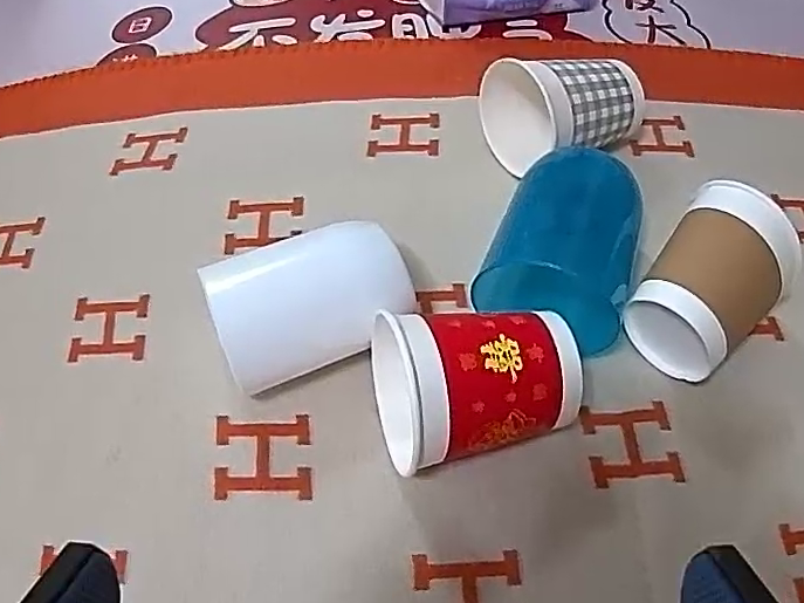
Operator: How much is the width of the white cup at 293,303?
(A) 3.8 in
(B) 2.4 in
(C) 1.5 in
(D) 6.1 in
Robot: (B) 2.4 in
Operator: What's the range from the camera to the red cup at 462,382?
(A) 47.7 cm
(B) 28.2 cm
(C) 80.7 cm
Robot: (B) 28.2 cm
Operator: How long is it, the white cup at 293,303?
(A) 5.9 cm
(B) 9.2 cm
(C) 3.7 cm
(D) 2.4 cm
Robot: (B) 9.2 cm
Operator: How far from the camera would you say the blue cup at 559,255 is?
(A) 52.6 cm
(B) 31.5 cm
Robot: (B) 31.5 cm
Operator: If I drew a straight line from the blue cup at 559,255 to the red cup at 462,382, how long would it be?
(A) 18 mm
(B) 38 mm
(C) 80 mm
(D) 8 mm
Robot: (C) 80 mm
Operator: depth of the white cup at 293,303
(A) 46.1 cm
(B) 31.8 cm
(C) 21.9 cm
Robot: (B) 31.8 cm
